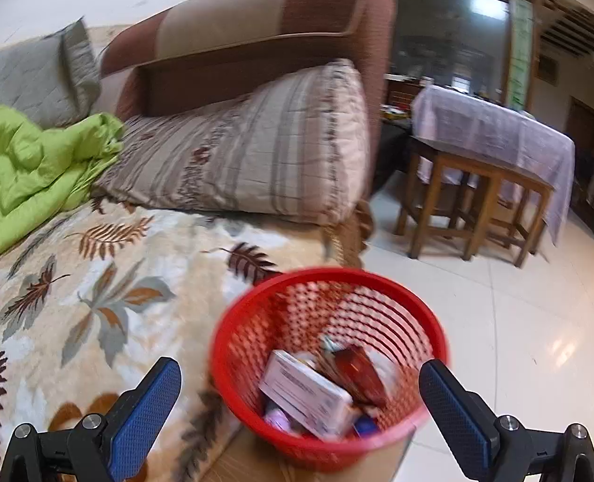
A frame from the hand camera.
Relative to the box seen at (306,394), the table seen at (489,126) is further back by 964 mm.
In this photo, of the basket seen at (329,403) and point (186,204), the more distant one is point (186,204).
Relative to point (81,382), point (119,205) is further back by 329 mm.
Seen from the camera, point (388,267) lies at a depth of 1122 mm.
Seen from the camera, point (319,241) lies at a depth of 439 mm.
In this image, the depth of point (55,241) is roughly 388 mm.
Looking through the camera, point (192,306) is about 290 mm away.
